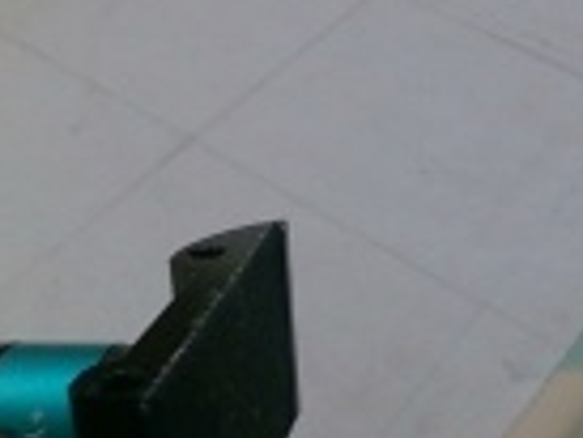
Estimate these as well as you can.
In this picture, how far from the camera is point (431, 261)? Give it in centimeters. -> 17.6
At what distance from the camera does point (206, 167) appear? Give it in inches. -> 7.8
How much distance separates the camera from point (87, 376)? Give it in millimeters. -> 75
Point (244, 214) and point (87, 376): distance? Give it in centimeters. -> 11.5
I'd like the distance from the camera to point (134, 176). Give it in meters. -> 0.199
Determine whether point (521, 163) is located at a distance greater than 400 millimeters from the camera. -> no
